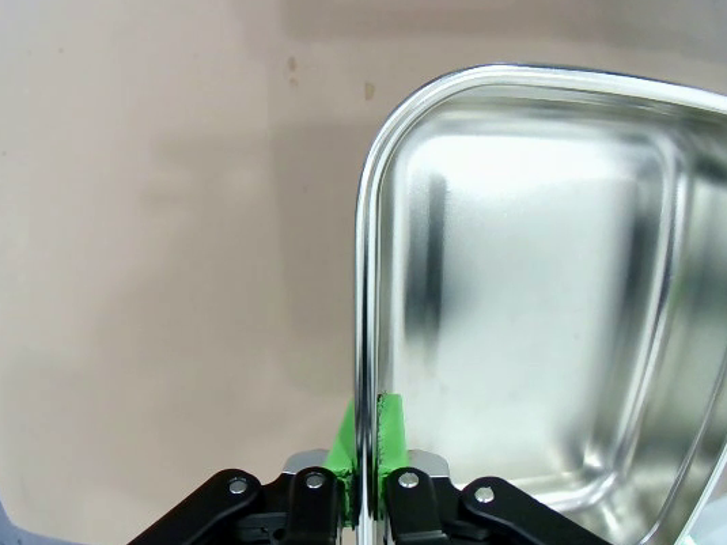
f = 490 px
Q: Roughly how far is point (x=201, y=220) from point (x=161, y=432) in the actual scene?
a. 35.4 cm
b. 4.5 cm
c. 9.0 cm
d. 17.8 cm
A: d
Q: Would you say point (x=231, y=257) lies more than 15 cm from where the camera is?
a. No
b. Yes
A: b
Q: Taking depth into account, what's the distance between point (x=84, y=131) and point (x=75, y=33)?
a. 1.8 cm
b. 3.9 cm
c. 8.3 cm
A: c
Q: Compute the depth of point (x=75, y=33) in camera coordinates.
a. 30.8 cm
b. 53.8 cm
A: a
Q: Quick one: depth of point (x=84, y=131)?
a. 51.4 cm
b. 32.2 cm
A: b
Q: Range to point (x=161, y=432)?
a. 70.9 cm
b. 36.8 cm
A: b
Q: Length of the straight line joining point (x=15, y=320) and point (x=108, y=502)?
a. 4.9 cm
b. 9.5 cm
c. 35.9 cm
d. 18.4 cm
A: d
